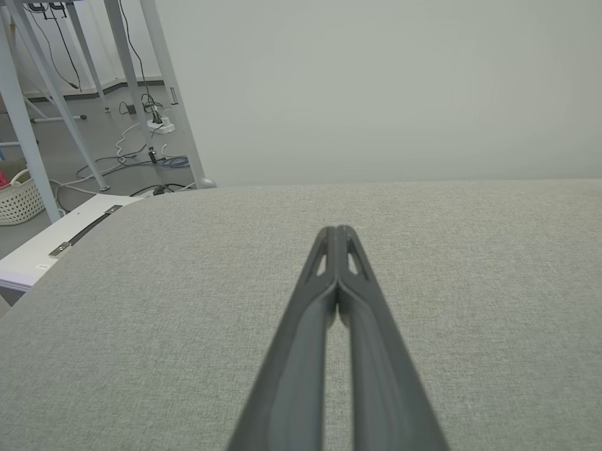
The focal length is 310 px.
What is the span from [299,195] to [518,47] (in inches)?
18.86

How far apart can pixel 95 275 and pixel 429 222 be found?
0.378 m

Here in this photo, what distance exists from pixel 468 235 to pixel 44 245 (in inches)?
33.91

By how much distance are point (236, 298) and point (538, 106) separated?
66.0cm

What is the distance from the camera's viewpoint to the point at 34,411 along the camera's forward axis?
0.228 m

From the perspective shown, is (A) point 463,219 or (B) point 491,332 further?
(A) point 463,219

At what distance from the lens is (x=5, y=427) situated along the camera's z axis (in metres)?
0.221

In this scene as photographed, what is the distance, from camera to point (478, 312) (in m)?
0.246

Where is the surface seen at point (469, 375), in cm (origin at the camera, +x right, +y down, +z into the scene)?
(12.0, 10.7, 21.0)

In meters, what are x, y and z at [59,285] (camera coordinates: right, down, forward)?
(-0.259, 0.065, 0.344)

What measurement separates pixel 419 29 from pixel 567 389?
21.78 inches

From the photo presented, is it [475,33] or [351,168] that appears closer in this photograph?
[475,33]

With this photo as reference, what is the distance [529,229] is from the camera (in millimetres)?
320

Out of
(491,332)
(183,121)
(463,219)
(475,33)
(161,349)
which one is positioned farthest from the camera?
(183,121)

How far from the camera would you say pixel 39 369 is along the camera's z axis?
257 millimetres

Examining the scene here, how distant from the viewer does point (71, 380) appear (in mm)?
245

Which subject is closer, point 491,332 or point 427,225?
point 491,332

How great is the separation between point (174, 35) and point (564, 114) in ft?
2.533

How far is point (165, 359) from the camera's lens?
0.816 feet

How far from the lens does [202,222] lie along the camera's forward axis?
40.0 centimetres

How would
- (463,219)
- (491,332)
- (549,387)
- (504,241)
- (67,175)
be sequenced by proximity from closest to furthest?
(549,387)
(491,332)
(504,241)
(463,219)
(67,175)

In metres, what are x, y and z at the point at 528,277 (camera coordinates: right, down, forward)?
(0.212, 0.049, 0.267)

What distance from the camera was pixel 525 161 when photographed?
62.1 cm
